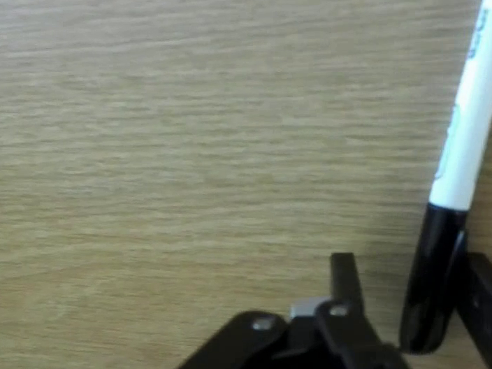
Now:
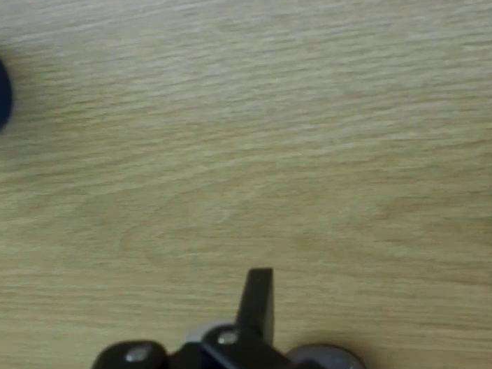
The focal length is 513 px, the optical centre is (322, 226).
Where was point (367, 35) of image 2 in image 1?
[234, 112]
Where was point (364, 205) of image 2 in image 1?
[225, 317]
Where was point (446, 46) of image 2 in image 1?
[326, 136]
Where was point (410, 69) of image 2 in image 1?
[284, 159]
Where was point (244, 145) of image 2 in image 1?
[84, 228]
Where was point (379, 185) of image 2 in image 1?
[243, 296]
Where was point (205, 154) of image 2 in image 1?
[38, 235]
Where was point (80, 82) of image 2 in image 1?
out of view
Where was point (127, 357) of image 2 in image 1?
on the gripper
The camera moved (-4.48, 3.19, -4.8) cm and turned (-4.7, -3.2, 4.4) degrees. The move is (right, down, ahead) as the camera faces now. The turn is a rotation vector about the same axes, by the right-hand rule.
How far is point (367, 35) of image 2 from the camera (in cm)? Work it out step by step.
In image 1: (234, 112)
Lens distortion: small
Corrected for the turn = (234, 112) rotated by (4.7, 3.2, -4.4) degrees = (251, 74)
Shift in x = 251 - 367 = -116 px
Pixels from centre = 251 - 322 = -71 px
Depth = (focal length × move right - pixels from centre × move ahead) / shift = (513 × (-4.48) - (-71) × (-4.8)) / (-116) = (-2298.24 - 340.8) / (-116) = -2639.04 / (-116) = 22.8 cm
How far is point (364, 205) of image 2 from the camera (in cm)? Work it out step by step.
In image 1: (225, 317)
Lens distortion: small
Corrected for the turn = (225, 317) rotated by (4.7, 3.2, -4.4) degrees = (261, 279)
Shift in x = 261 - 364 = -103 px
Pixels from centre = 261 - 322 = -61 px
Depth = (focal length × move right - pixels from centre × move ahead) / shift = (513 × (-4.48) - (-61) × (-4.8)) / (-103) = (-2298.24 - 292.8) / (-103) = -2591.04 / (-103) = 25.2 cm
